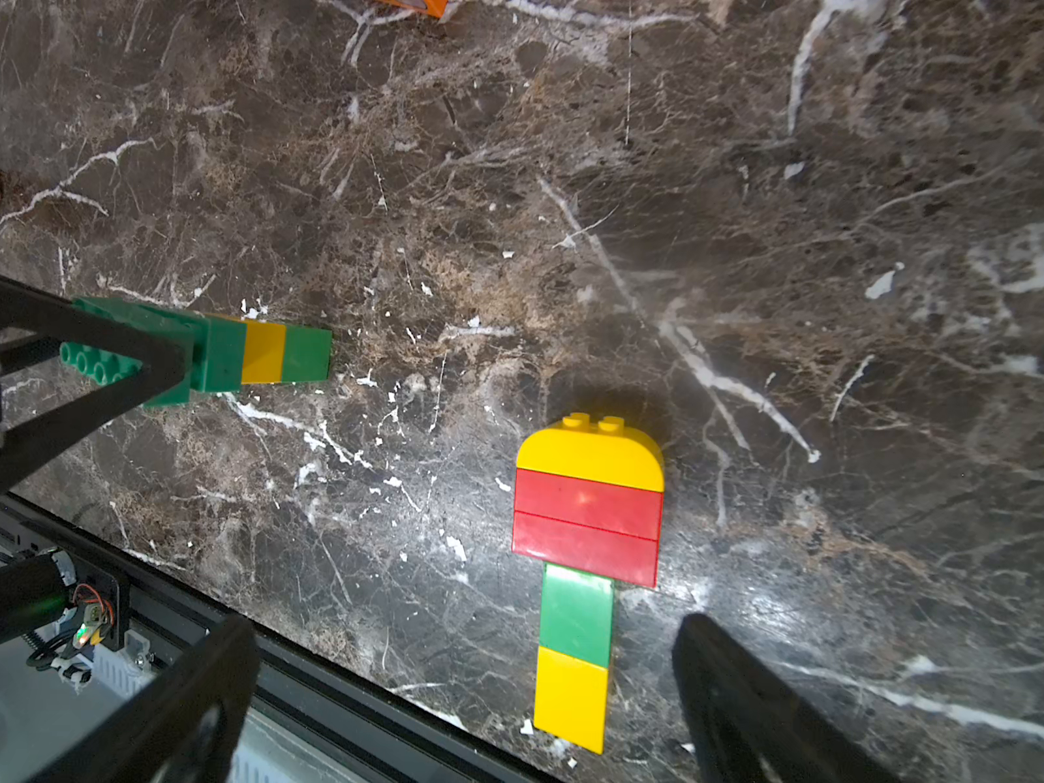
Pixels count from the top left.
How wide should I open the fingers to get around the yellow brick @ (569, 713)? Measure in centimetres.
3.2 centimetres
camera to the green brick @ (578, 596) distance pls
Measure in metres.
0.197 metres
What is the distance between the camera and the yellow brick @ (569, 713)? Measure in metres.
0.201 metres
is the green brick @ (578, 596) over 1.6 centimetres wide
Yes
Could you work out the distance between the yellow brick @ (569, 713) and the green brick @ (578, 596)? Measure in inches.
2.1 inches
